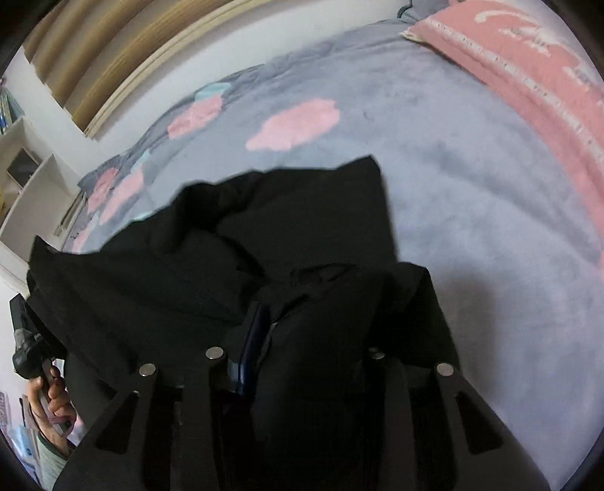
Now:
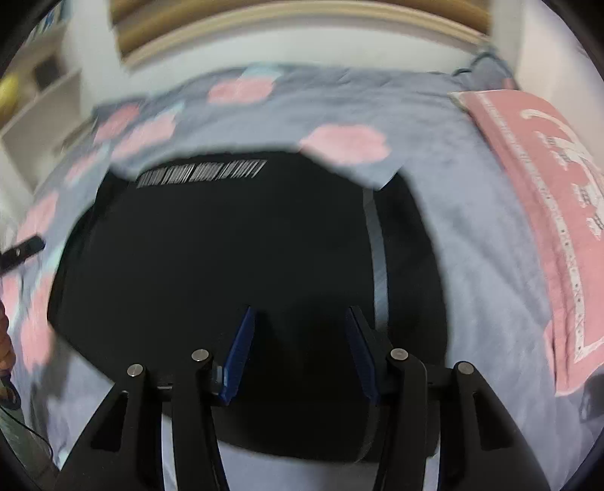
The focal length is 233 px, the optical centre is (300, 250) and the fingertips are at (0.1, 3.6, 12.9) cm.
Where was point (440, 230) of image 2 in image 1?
[423, 178]
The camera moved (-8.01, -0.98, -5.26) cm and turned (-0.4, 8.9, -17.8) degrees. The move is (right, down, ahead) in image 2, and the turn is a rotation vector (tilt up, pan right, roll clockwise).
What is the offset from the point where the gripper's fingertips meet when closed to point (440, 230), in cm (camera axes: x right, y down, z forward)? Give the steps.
Same point in image 1: (423, 178)
Lens distortion: too large to triangulate
Estimated depth: about 26.3 cm
Right of the camera: about 18.3 cm
Down from the camera: about -2.6 cm
From the fingertips = (right, down, depth) - fingertips = (18.3, -2.6, 26.3) - (0.1, 3.6, 12.9) = (18.2, -6.2, 13.4) cm
Would the fingertips close on that exact spot? no
